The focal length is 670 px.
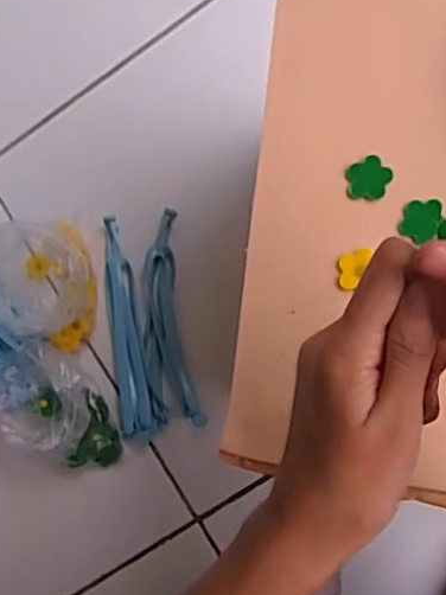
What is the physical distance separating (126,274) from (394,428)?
434 mm

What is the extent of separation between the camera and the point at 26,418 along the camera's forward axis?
1.950 feet

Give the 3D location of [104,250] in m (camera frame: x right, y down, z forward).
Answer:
(-0.111, -0.042, 0.645)

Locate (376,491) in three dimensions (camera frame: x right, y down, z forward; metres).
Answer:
(0.055, 0.069, 0.229)

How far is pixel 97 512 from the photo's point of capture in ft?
2.036

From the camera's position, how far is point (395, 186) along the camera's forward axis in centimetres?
35.9

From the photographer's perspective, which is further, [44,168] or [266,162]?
[44,168]

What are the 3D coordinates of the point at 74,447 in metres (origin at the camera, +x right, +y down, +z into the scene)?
(-0.128, 0.130, 0.568)

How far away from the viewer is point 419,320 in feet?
0.739

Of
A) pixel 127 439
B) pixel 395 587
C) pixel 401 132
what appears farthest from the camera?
pixel 127 439

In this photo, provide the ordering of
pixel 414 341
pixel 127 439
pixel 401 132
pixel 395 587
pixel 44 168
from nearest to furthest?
pixel 414 341 < pixel 401 132 < pixel 395 587 < pixel 127 439 < pixel 44 168

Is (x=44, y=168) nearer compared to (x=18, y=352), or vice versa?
(x=18, y=352)

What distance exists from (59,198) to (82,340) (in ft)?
0.483

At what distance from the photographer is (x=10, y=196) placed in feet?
2.216

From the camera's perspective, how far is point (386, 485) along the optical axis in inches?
9.02

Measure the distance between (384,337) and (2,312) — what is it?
455 mm

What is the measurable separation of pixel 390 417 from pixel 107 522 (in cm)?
46.4

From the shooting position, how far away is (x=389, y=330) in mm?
232

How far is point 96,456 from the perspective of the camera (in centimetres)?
59.4

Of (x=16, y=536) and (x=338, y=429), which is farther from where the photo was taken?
(x=16, y=536)

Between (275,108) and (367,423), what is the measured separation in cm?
20.8

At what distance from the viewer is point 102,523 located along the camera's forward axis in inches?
24.42

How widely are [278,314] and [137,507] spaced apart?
13.38 inches
